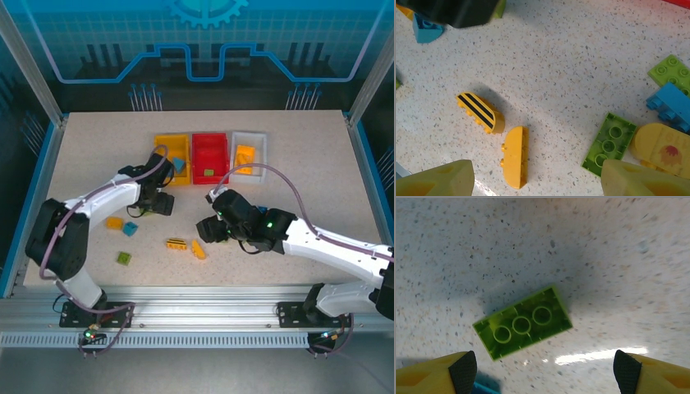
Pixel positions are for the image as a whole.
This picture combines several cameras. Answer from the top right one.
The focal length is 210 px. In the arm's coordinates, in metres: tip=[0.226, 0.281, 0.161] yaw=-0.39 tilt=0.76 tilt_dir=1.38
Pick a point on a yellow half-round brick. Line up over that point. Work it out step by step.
Yellow half-round brick: at (514, 156)
Where the gripper would land: (561, 159)
Gap right in the picture ~ -0.046 m
Gap up in the picture ~ 0.005 m
Picture right, in the arm's axes = (cos(yaw), sin(yaw)) = (cos(-0.39), sin(-0.39)) = (0.925, -0.380)
Picture up, in the arm's axes = (-sin(yaw), cos(yaw)) = (0.380, 0.925)
Move = gap right * picture right + gap up * picture up = -0.046 * (0.925, -0.380) + 0.005 * (0.380, 0.925) = (-0.041, 0.022) m
New position = tip + move = (0.226, 0.281) + (-0.041, 0.022) = (0.185, 0.303) m
Length of the move = sqrt((-0.041)**2 + 0.022**2) = 0.047 m
Lined up to begin with (within 0.02 m)? 0.047 >= 0.02, so no
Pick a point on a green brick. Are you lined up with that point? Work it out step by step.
Green brick: at (610, 142)
Where the gripper would land: (561, 159)
Gap right in the picture ~ 0.051 m
Gap up in the picture ~ 0.016 m
Picture right, in the arm's axes = (cos(yaw), sin(yaw)) = (cos(-0.39), sin(-0.39)) = (0.925, -0.380)
Picture up, in the arm's axes = (-sin(yaw), cos(yaw)) = (0.380, 0.925)
Move = gap right * picture right + gap up * picture up = 0.051 * (0.925, -0.380) + 0.016 * (0.380, 0.925) = (0.053, -0.005) m
New position = tip + move = (0.226, 0.281) + (0.053, -0.005) = (0.279, 0.276) m
Length of the move = sqrt(0.053**2 + (-0.005)**2) = 0.053 m
Lined up (within 0.02 m)? 0.053 >= 0.02, so no
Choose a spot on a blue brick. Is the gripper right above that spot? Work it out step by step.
Blue brick: at (676, 107)
Where the gripper would land: (561, 159)
Gap right in the picture ~ 0.112 m
Gap up in the picture ~ 0.047 m
Picture right, in the arm's axes = (cos(yaw), sin(yaw)) = (cos(-0.39), sin(-0.39)) = (0.925, -0.380)
Picture up, in the arm's axes = (-sin(yaw), cos(yaw)) = (0.380, 0.925)
Move = gap right * picture right + gap up * picture up = 0.112 * (0.925, -0.380) + 0.047 * (0.380, 0.925) = (0.121, 0.001) m
New position = tip + move = (0.226, 0.281) + (0.121, 0.001) = (0.347, 0.282) m
Length of the move = sqrt(0.121**2 + 0.001**2) = 0.121 m
Lined up (within 0.02 m)? 0.121 >= 0.02, so no
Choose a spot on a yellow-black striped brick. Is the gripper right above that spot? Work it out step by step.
Yellow-black striped brick: at (481, 112)
Where the gripper would land: (561, 159)
Gap right in the picture ~ -0.085 m
Gap up in the picture ~ 0.052 m
Picture right, in the arm's axes = (cos(yaw), sin(yaw)) = (cos(-0.39), sin(-0.39)) = (0.925, -0.380)
Picture up, in the arm's axes = (-sin(yaw), cos(yaw)) = (0.380, 0.925)
Move = gap right * picture right + gap up * picture up = -0.085 * (0.925, -0.380) + 0.052 * (0.380, 0.925) = (-0.059, 0.080) m
New position = tip + move = (0.226, 0.281) + (-0.059, 0.080) = (0.167, 0.361) m
Length of the move = sqrt((-0.059)**2 + 0.080**2) = 0.099 m
Lined up (within 0.02 m)? 0.099 >= 0.02, so no
